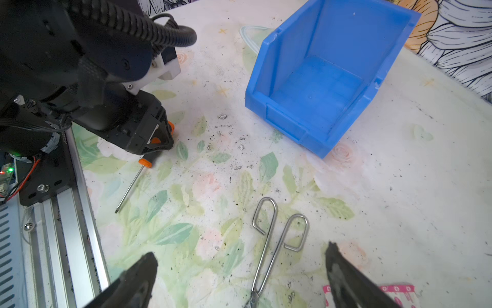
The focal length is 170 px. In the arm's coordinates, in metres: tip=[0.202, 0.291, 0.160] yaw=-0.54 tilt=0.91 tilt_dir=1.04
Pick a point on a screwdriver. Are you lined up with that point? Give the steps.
Screwdriver: at (151, 159)
Spot straight below the gripper: (241, 252)
Gap right in the picture: about -0.148 m
Gap up in the picture: about 0.130 m
Picture right, in the arm's axes = (cos(yaw), sin(yaw)) = (cos(-0.54), sin(-0.54)) = (0.858, -0.514)
Picture up, in the arm's axes = (-sin(yaw), cos(yaw)) = (0.514, 0.858)
Move = gap right * picture right + gap up * picture up = -0.148 * (0.858, -0.514) + 0.130 * (0.514, 0.858) = (-0.060, 0.188) m
Goal = tip + move = (0.202, 0.291) + (-0.060, 0.188) = (0.142, 0.479) m
Distance to move = sqrt((-0.060)^2 + 0.188^2) = 0.197 m
Lined up (within 0.02 m)? 0.197 >= 0.02, so no
